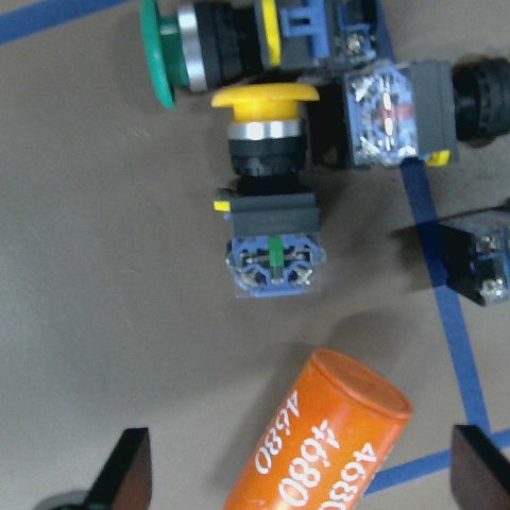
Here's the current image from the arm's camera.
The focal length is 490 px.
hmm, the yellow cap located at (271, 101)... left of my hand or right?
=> From what I can see, left.
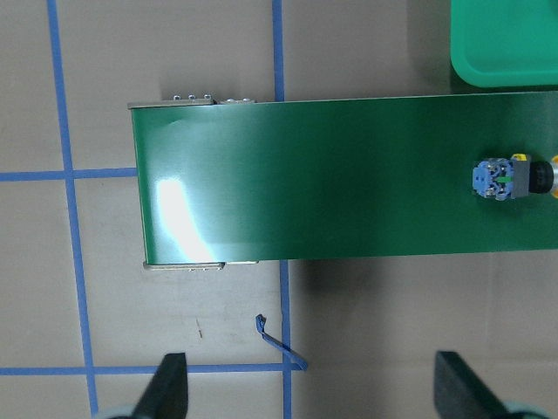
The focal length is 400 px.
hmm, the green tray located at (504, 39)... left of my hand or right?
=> From what I can see, right.
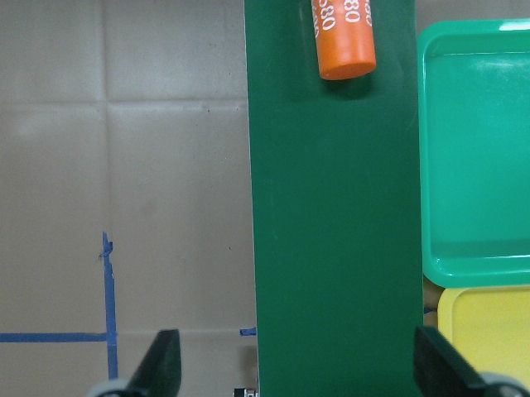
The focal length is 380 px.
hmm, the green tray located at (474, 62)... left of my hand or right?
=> From what I can see, right.
